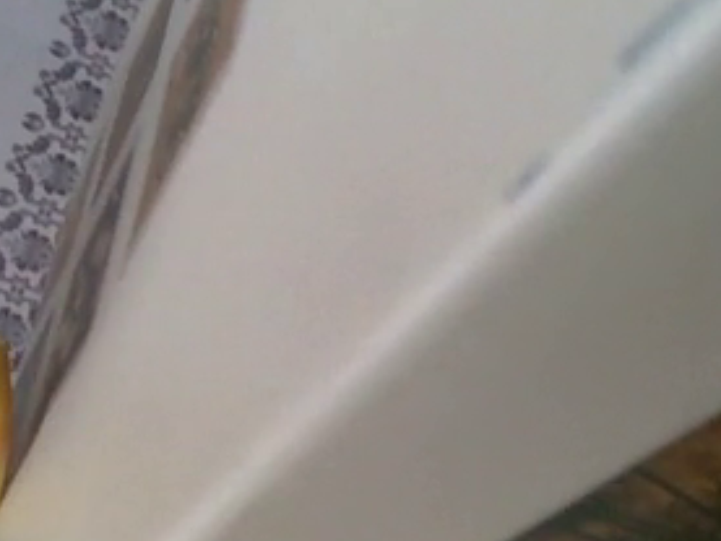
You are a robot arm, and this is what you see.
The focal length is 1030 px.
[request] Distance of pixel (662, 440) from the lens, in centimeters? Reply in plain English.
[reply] The distance from the camera to pixel (662, 440) is 5.0 cm.
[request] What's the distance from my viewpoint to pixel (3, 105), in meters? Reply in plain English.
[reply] Measured from the camera, pixel (3, 105) is 0.759 m away.
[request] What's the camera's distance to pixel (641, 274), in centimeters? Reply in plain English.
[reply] The distance between the lens and pixel (641, 274) is 4.0 cm.
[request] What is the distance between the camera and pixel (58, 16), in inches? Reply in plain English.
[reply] The distance from the camera to pixel (58, 16) is 30.9 in.
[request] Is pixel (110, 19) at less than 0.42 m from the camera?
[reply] no
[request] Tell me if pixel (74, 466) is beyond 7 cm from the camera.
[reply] yes
